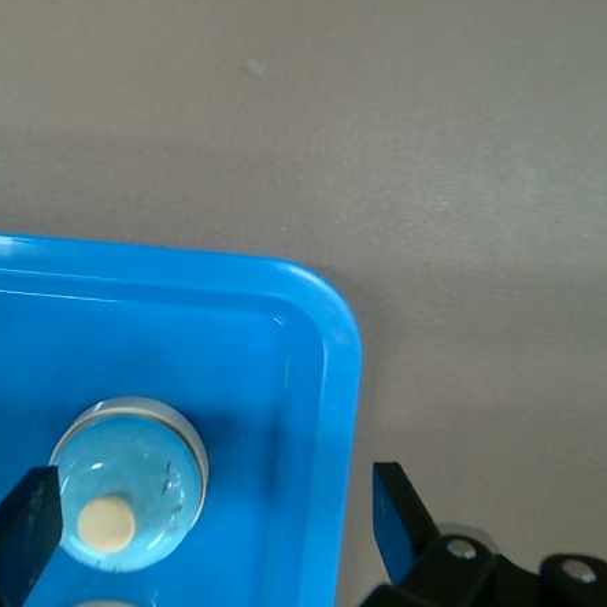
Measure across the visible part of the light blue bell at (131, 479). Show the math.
Real size: about 6.3 cm
Edge pixels: (120, 397), (143, 568)
Size in pixels = sqrt((143 - 120)^2 + (568 - 397)^2) = 173 px
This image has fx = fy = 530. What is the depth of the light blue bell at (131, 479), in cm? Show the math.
Depth = focal length * real size / size in pixels = 530 * 6.3 / 173 = 19.3 cm
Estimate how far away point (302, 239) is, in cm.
21.9
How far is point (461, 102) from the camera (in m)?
0.216
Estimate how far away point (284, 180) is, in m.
0.217
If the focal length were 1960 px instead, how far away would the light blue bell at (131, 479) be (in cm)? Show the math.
Depth = focal length * real size / size in pixels = 1960 * 6.3 / 173 = 71.4 cm
